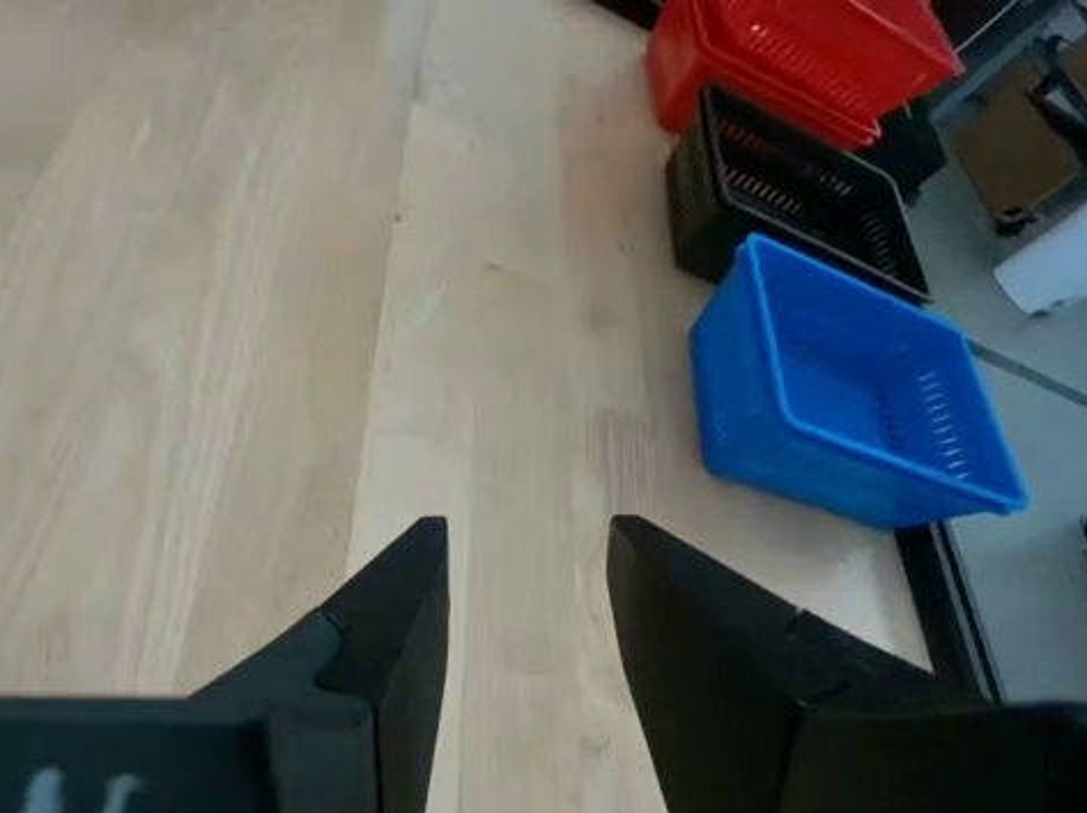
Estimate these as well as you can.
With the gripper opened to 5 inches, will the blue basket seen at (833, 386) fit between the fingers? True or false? False.
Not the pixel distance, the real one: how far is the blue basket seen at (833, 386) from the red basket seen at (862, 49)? The distance is about 8.7 inches.
